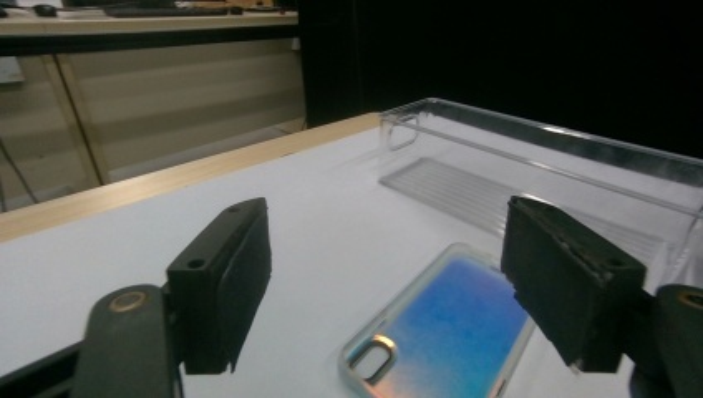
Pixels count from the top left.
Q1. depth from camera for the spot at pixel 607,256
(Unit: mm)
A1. 70

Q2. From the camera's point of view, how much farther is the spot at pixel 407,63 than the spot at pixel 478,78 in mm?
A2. 186

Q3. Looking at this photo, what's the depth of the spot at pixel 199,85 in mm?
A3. 1448

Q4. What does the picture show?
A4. A black two-fingered gripper is over a white tabletop with a shiny blue phone case and a clear plastic tray on it.

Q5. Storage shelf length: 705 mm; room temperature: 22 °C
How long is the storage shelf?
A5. 705 mm

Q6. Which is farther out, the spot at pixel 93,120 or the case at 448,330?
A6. spot at pixel 93,120

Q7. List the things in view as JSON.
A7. ["phone case", "clear plastic tray", "white tabletop", "black gripper fingers", "desk in the background"]

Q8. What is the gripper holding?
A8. Nothing

